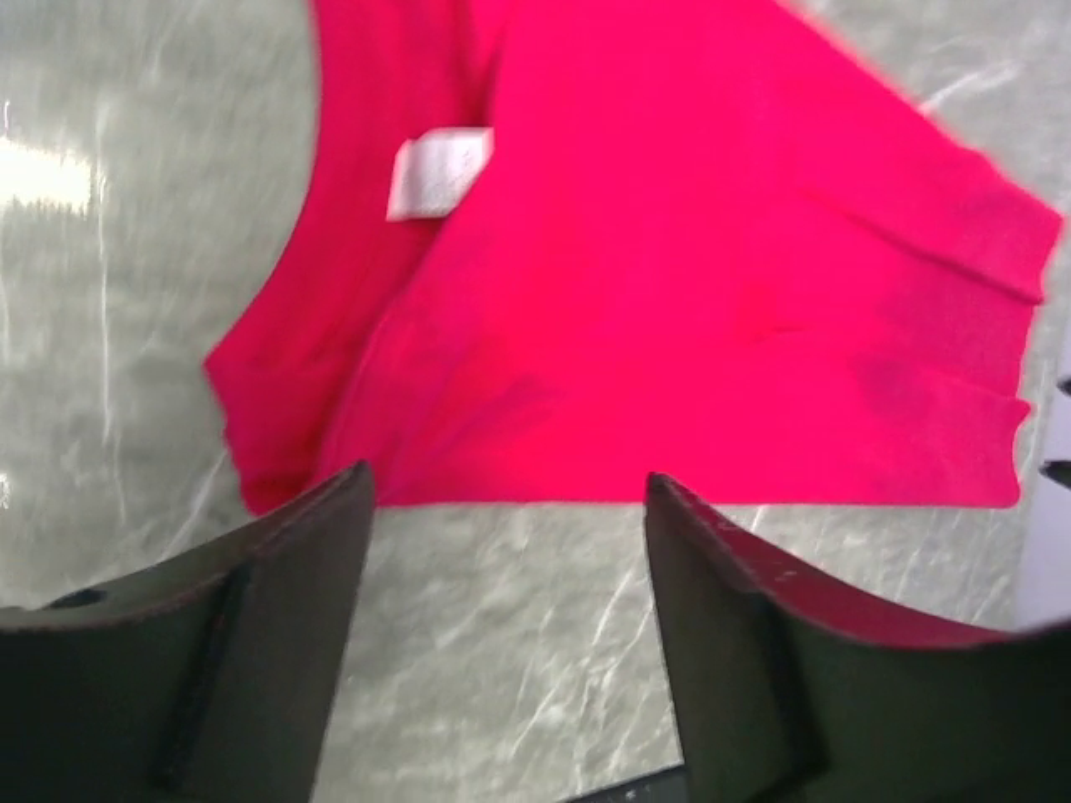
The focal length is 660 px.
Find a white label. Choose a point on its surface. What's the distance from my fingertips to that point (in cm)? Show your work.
Where the fingertips would meet: at (507, 483), depth: about 14.9 cm
White label: at (439, 171), depth: about 21.0 cm
Ahead = object depth - fingertip depth = 21.0 - 14.9 = 6.1 cm
Right of the fingertips: about -2.4 cm
Down from the fingertips: about -9.3 cm
Straight-line distance = sqrt(ahead^2 + right^2 + down^2) = sqrt(6.1^2 + (-2.4)^2 + (-9.3)^2) = 11.4 cm
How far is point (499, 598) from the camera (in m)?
0.28
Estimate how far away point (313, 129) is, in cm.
21.3
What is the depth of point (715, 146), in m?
0.31
